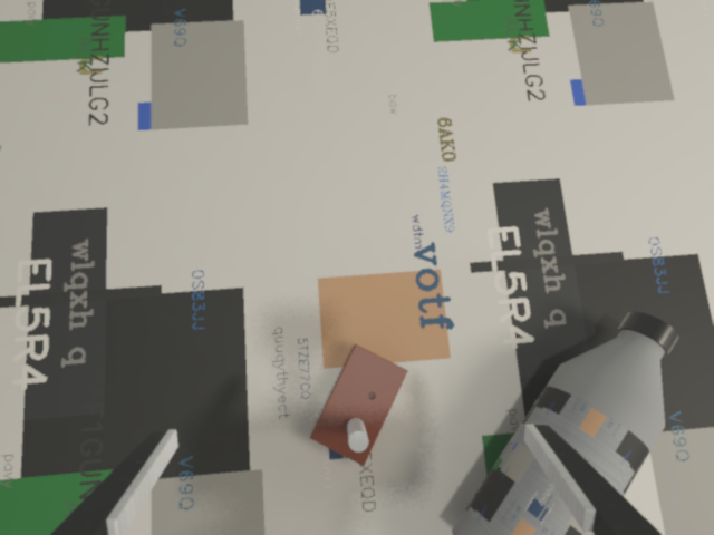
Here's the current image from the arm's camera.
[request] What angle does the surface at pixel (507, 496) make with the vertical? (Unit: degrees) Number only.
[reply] 33
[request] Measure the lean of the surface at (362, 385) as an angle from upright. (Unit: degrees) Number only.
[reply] 90
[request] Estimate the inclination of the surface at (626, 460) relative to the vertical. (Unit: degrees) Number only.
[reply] 71
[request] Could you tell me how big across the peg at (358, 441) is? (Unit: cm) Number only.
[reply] 1
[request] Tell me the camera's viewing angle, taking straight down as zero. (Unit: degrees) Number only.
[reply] 10
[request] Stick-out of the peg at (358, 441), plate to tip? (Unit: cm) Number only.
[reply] 5
